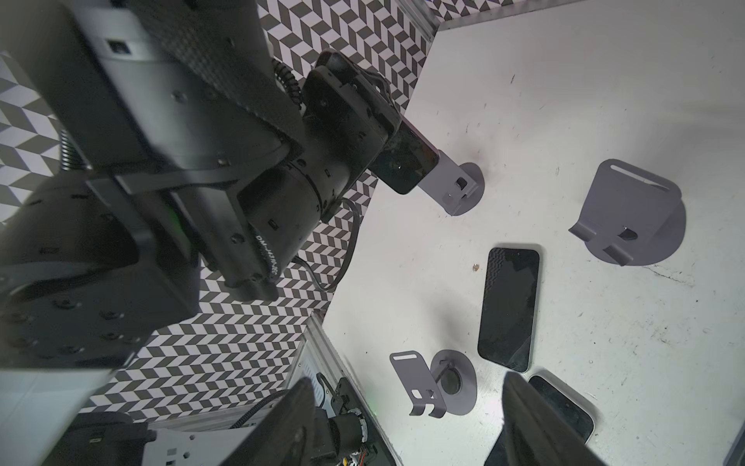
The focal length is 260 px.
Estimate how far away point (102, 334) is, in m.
0.114
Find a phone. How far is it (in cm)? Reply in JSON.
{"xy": [508, 308], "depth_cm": 34.6}
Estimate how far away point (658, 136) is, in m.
0.276
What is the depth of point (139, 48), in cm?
7.8
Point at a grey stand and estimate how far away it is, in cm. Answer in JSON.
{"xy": [629, 227], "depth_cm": 22.7}
